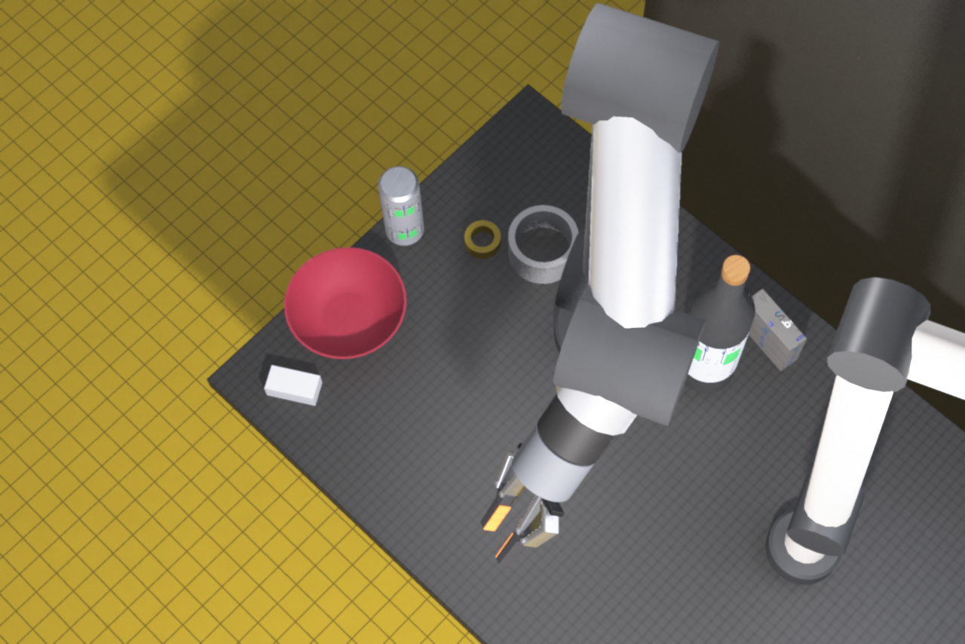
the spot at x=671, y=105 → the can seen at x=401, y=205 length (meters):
0.67
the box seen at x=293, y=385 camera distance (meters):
1.96
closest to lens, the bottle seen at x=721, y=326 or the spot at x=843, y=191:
bottle seen at x=721, y=326
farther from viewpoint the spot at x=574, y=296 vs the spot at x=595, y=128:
spot at x=574, y=296
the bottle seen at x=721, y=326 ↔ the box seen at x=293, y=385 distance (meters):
0.56
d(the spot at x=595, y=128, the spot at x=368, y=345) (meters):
0.67
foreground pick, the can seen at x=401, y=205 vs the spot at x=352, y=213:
can seen at x=401, y=205
